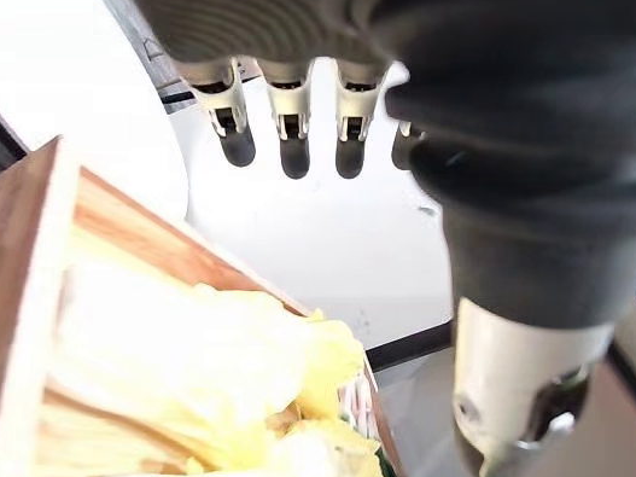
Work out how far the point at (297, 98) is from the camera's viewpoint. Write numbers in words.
Seventeen centimetres.
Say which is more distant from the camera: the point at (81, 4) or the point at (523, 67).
The point at (81, 4).
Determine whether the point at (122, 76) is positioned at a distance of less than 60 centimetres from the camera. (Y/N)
N.
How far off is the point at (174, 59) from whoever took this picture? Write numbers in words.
Ten centimetres.
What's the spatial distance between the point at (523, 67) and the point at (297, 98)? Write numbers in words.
Thirteen centimetres.
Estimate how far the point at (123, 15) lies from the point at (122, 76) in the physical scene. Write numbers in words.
Twenty-seven centimetres.
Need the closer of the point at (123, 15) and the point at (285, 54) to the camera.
The point at (285, 54).
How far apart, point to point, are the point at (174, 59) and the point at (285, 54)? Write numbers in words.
Three centimetres.
